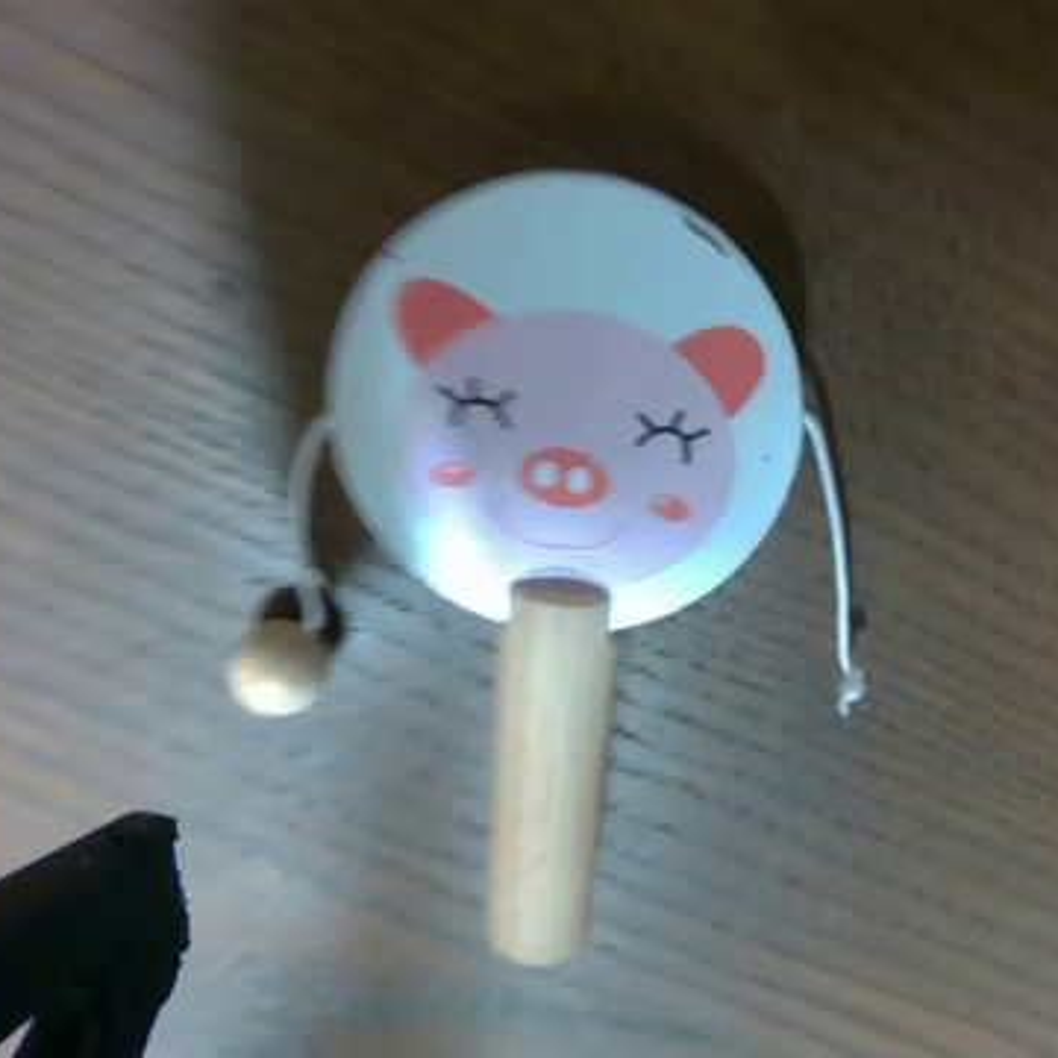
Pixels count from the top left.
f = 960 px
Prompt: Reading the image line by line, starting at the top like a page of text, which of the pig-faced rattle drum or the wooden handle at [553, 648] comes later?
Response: The wooden handle.

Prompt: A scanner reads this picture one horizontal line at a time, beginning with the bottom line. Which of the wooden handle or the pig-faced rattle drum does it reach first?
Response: The wooden handle.

